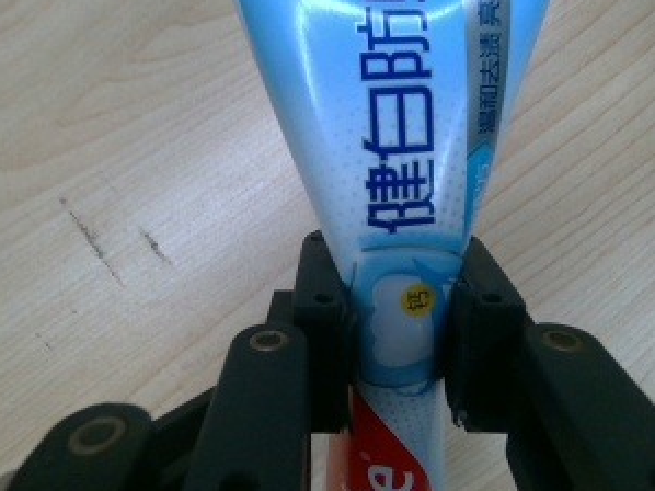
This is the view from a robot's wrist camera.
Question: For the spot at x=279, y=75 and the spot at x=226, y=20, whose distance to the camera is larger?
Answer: the spot at x=226, y=20

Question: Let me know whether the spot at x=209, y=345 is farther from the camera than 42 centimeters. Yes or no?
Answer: no

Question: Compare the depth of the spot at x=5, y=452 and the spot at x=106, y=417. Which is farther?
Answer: the spot at x=5, y=452

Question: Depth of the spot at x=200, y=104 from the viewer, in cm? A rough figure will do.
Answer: about 19 centimeters

